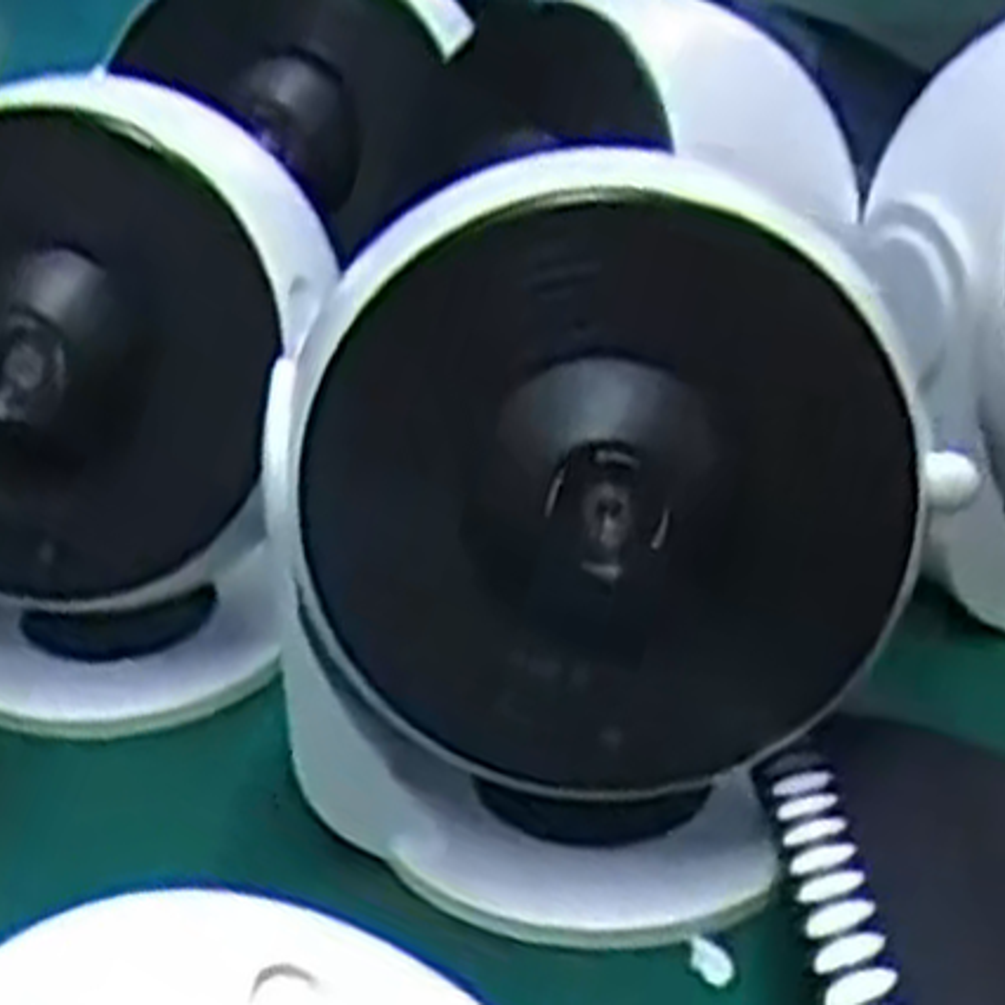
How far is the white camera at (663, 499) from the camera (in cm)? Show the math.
Opposite edges: (607, 145), (607, 949)
Real size: about 13.6 cm
Size in the image = 949 - 145 = 804 px
Focal length: about 1860 px
Distance = focal length * real size / size in the image = 1860 * 13.6 / 804 = 31.5 cm
